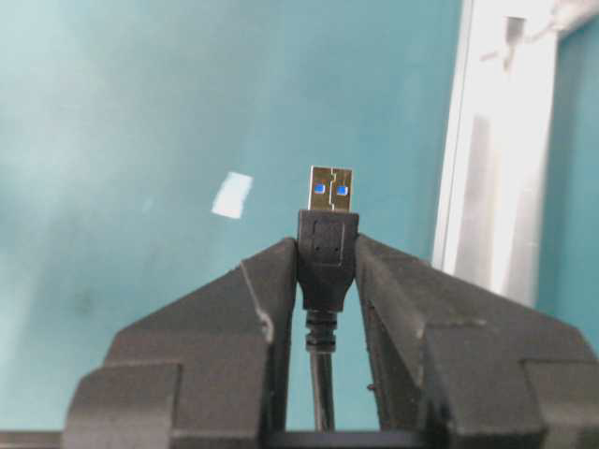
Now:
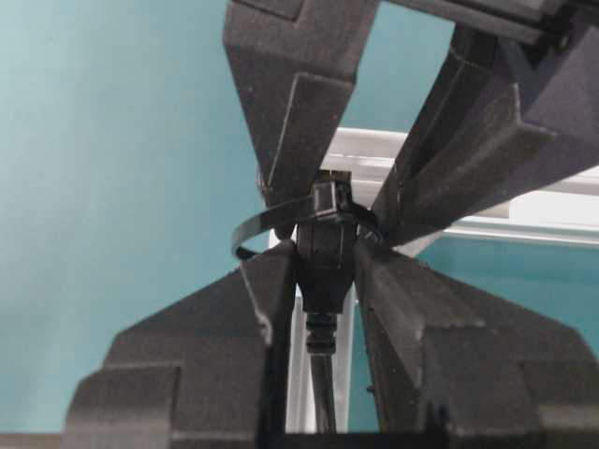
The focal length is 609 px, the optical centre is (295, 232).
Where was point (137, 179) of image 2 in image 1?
out of view
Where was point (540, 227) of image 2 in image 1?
out of view
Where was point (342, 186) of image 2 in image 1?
moved
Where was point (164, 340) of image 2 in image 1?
on the gripper
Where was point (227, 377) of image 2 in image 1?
on the gripper
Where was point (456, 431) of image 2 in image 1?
on the gripper
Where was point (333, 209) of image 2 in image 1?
moved
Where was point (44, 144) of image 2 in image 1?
out of view
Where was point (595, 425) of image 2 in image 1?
on the gripper
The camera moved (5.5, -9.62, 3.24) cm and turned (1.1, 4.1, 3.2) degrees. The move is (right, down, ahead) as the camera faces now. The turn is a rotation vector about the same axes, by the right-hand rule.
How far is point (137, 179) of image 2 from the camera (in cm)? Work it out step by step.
Same point in image 1: out of view, so can't triangulate
Estimated depth ≈ 22.4 cm
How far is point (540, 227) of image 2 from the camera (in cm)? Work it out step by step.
Same point in image 1: out of view, so can't triangulate
Estimated depth ≈ 19.8 cm
